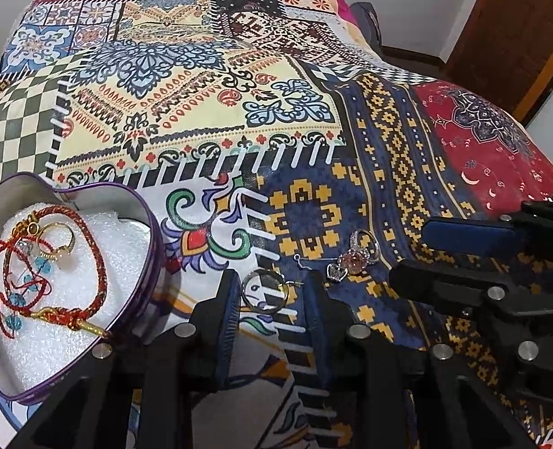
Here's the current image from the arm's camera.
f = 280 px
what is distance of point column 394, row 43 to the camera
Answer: 143.9 centimeters
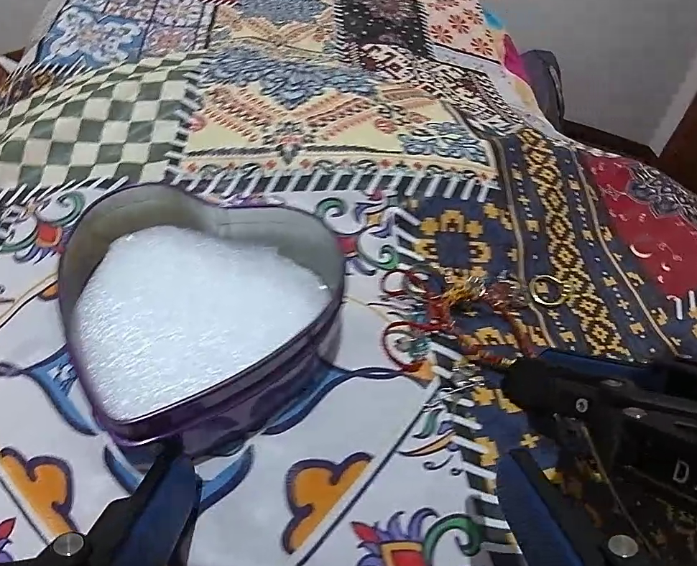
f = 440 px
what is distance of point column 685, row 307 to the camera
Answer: 19.5 centimeters
